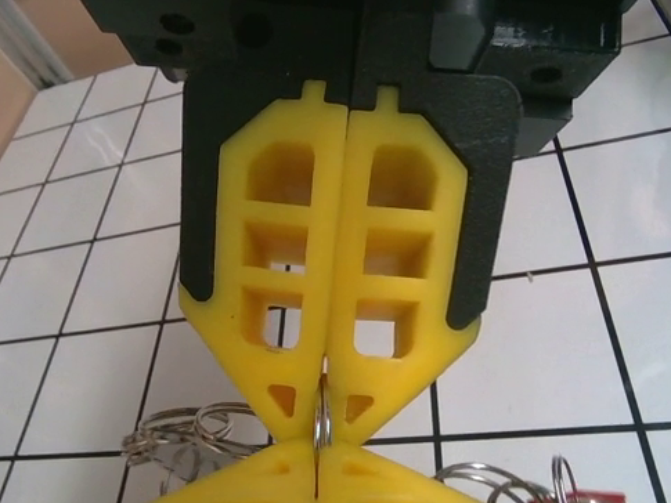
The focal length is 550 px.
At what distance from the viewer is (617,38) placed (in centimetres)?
10.8

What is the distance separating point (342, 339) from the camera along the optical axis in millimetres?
92

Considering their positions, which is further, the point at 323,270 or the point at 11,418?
the point at 11,418

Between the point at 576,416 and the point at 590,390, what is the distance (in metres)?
0.017

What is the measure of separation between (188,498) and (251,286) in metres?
0.035

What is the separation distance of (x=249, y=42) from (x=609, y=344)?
28.1 cm

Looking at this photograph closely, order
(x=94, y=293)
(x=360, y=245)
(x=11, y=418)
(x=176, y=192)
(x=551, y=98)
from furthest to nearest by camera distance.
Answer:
(x=176, y=192) → (x=94, y=293) → (x=11, y=418) → (x=551, y=98) → (x=360, y=245)

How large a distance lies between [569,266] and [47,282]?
0.428 m

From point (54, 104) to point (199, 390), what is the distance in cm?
50.9

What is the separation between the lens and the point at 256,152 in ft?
0.292

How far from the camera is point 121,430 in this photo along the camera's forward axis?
36.4cm

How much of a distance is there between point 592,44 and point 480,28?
0.119ft

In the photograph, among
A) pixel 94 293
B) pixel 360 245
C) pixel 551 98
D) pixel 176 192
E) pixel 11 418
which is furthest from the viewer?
pixel 176 192

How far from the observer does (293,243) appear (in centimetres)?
9.8

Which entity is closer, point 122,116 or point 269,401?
point 269,401

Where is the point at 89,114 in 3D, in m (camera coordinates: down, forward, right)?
(-0.164, 0.643, -0.294)

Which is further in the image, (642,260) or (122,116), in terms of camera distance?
(122,116)

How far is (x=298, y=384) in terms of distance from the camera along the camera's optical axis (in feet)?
0.305

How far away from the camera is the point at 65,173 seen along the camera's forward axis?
58.0 centimetres

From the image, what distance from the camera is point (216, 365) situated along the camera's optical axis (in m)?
0.372

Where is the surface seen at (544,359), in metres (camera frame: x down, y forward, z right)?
(0.061, 0.309, 0.117)

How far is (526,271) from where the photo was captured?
346 mm

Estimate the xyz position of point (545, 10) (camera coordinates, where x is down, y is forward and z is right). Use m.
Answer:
(-0.047, 0.108, 0.041)
